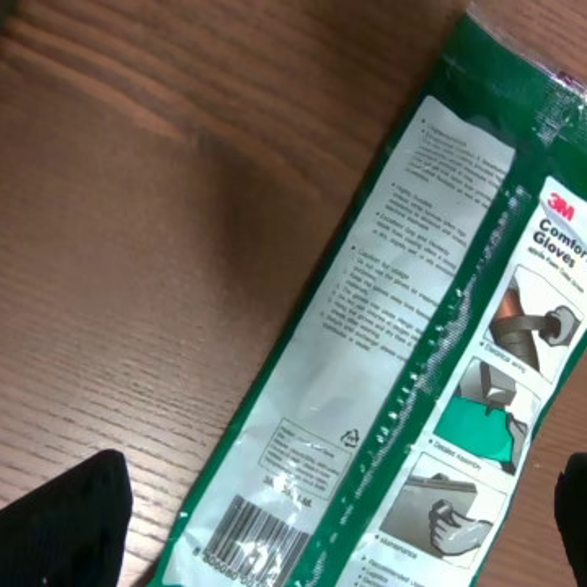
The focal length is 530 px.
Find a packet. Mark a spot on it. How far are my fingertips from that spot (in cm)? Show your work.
Where the fingertips would meet: pixel (335, 482), depth: about 9.5 cm
Packet: pixel (522, 188), depth: about 24.4 cm
Forward = object depth - fingertip depth = 24.4 - 9.5 = 14.9 cm
Right of the fingertips: about 8.5 cm
Down from the fingertips: about -8.3 cm
Total distance = sqrt(forward^2 + right^2 + down^2) = sqrt(14.9^2 + 8.5^2 + (-8.3)^2) = 19.1 cm
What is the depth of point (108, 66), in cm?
22.4
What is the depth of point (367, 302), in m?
0.229
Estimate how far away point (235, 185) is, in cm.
23.4
